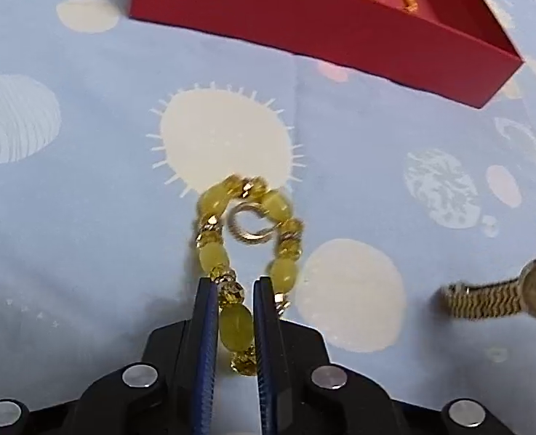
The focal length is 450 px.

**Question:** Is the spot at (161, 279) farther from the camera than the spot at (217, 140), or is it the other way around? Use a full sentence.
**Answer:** Comparing the spot at (161, 279) with the spot at (217, 140), the object at greater depth is the spot at (217, 140).

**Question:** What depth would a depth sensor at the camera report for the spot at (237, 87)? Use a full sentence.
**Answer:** In this image, the depth of the spot at (237, 87) is roughly 21.0 centimeters.

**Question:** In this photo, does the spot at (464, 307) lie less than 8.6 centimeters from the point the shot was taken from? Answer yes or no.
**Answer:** no

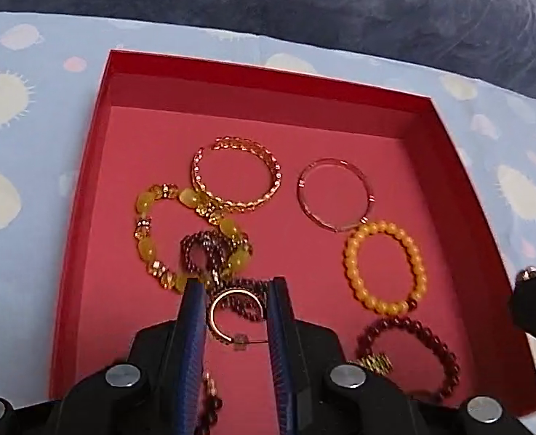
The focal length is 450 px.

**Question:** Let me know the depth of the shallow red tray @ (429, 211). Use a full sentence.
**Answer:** Relative to the camera, the shallow red tray @ (429, 211) sits at a depth of 31.9 centimeters.

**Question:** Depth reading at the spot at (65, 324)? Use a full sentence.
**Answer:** The estimated depth of the spot at (65, 324) from the camera is 17.4 centimeters.

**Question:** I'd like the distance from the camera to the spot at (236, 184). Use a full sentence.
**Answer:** Seen from the camera, the spot at (236, 184) lies at a depth of 28.6 centimeters.

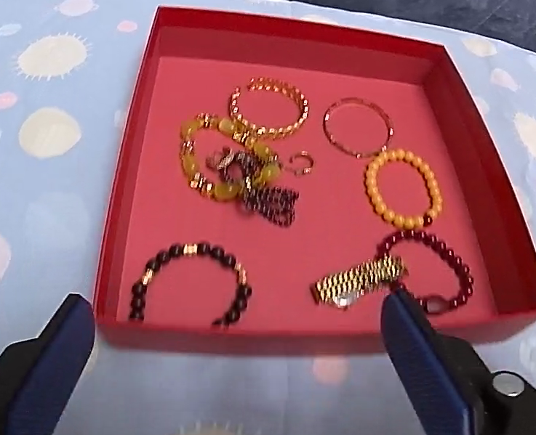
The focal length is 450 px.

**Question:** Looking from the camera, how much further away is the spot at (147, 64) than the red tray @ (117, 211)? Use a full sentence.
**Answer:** Taking the red tray @ (117, 211) as the reference, the spot at (147, 64) is farther away by 5.4 centimeters.

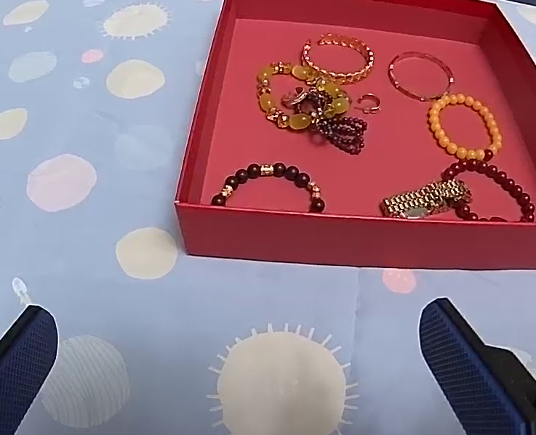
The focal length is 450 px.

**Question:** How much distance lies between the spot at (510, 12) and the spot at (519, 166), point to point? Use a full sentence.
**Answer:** Measured in 3D, the distance from the spot at (510, 12) to the spot at (519, 166) is 26.0 centimeters.

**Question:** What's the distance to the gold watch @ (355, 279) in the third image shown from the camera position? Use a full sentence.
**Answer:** The gold watch @ (355, 279) in the third image shown is at a depth of 25.4 centimeters.

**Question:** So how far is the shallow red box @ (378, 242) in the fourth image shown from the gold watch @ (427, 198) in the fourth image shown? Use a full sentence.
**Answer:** The distance separating the shallow red box @ (378, 242) in the fourth image shown and the gold watch @ (427, 198) in the fourth image shown is roughly 6.2 centimeters.

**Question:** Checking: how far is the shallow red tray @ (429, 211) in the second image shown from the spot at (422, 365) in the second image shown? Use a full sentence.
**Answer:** The estimated distance from the spot at (422, 365) in the second image shown to the shallow red tray @ (429, 211) in the second image shown is 12.1 centimeters.

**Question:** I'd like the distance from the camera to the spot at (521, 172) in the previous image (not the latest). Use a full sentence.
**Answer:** Measured from the camera, the spot at (521, 172) in the previous image (not the latest) is 34.2 centimeters away.

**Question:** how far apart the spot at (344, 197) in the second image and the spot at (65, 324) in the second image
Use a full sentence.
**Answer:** Taking depth into account, the spot at (344, 197) in the second image and the spot at (65, 324) in the second image are 20.0 centimeters apart.

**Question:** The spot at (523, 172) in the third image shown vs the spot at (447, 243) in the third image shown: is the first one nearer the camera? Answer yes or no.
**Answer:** no

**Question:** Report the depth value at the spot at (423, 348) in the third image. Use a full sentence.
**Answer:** From where the picture was taken, the spot at (423, 348) in the third image is about 9.4 centimeters away.

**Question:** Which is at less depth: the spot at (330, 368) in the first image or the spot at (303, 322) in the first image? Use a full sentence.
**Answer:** In the depth comparison of the spot at (330, 368) in the first image and the spot at (303, 322) in the first image, the closer one is the spot at (330, 368) in the first image.

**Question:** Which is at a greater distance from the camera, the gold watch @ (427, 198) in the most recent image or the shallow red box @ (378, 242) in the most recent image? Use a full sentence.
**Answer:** Looking at the gold watch @ (427, 198) in the most recent image and the shallow red box @ (378, 242) in the most recent image, the one further back is the gold watch.

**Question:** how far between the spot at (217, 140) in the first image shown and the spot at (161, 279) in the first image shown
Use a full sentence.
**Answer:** The estimated distance from the spot at (161, 279) in the first image shown to the spot at (217, 140) in the first image shown is 6.8 centimeters.

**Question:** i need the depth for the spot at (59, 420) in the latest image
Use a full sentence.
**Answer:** The photo places the spot at (59, 420) in the latest image at a depth of 18.3 centimeters.

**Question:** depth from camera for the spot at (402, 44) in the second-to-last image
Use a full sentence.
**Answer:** The camera is separated from the spot at (402, 44) in the second-to-last image by 33.7 centimeters.

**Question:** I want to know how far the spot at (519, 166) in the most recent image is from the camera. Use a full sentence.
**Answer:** The photo places the spot at (519, 166) in the most recent image at a depth of 28.6 centimeters.

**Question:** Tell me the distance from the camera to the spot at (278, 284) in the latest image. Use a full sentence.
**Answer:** The distance from the camera to the spot at (278, 284) in the latest image comes out to 23.3 centimeters.

